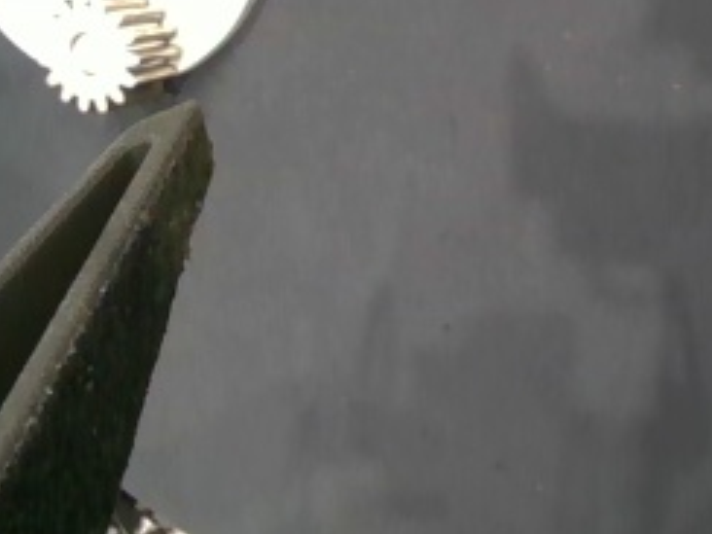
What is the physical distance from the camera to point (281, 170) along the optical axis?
371 millimetres

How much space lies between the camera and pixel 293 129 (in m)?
0.363

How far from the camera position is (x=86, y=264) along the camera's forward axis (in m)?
0.101

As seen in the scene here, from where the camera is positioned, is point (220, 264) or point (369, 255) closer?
point (369, 255)

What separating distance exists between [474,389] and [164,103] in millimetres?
164

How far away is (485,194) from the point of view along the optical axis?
0.341 metres

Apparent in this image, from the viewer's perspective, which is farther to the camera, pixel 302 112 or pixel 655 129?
pixel 302 112

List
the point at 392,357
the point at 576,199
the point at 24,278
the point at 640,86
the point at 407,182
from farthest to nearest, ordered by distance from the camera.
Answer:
the point at 392,357 > the point at 407,182 > the point at 576,199 > the point at 640,86 > the point at 24,278

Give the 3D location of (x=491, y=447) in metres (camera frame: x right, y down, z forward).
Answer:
(0.054, 0.070, 0.373)

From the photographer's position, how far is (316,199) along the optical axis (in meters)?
0.369

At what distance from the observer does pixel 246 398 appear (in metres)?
0.410

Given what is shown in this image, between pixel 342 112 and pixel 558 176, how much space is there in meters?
0.084

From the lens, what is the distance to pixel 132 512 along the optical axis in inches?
21.92

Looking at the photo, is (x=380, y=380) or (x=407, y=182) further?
(x=380, y=380)

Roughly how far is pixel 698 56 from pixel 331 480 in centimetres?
22.6

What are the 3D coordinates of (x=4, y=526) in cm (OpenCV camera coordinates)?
(-2.7, 2.0, 7.9)

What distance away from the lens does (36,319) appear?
98 mm

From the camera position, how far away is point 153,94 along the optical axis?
37.8cm

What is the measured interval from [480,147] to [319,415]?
0.439 ft

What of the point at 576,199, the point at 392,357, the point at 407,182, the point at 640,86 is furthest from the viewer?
the point at 392,357

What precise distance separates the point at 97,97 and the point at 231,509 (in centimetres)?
18.8

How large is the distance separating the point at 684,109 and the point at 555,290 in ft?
0.265

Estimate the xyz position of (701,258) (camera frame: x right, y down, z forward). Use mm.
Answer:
(120, -3, 318)
